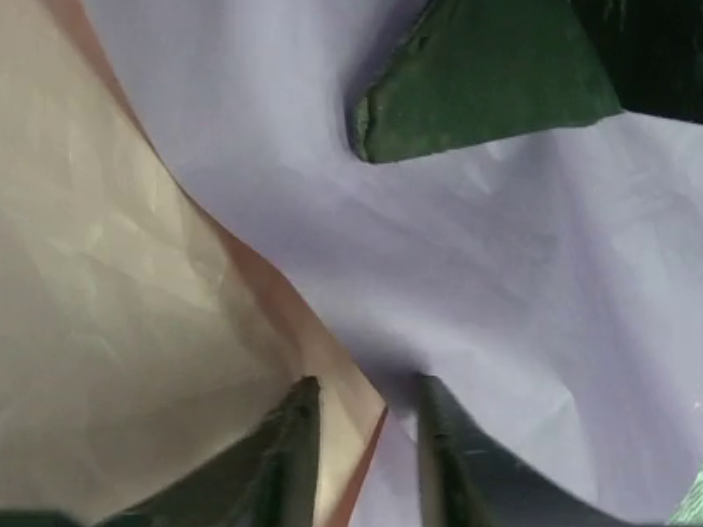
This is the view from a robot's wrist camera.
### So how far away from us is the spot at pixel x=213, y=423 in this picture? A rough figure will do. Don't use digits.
One hundred thirty-seven millimetres.

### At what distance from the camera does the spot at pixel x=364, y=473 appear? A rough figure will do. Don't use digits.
One hundred sixty-eight millimetres.

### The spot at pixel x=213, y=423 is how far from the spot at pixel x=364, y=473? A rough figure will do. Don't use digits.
Forty-nine millimetres.

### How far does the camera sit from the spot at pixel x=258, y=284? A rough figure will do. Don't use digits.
One hundred thirty-nine millimetres.

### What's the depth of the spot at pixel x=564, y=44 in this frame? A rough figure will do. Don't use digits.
One hundred fifty-three millimetres.

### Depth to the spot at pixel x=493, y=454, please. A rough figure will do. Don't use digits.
Ninety-eight millimetres.

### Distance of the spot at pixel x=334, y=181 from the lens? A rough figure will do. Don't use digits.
One hundred forty-four millimetres.

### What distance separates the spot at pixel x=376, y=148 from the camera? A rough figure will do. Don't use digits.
One hundred thirty-nine millimetres.

